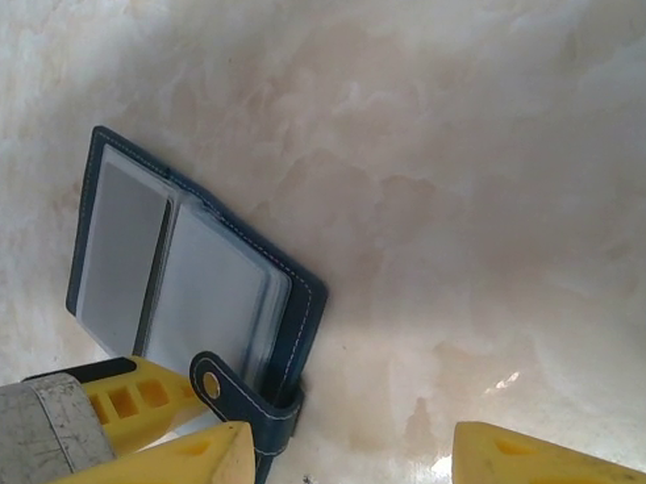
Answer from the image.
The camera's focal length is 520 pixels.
The range from the camera to the holder located at (179, 272) is 9 inches.
The distance from the camera to the surface at (363, 384) is 6 inches.
From the lens, the surface at (82, 353) is about 13 inches away.
As far as I can tell, the surface at (142, 174) is 9 inches from the camera.
The surface at (82, 353) and the holder located at (179, 272) sit about 6 inches from each other.
Ranking the surface at (261, 393) and the surface at (104, 296) by depth, the farther comes out as the surface at (104, 296).
Of the surface at (349, 282) and the surface at (20, 271), the lower depth value goes to the surface at (349, 282).
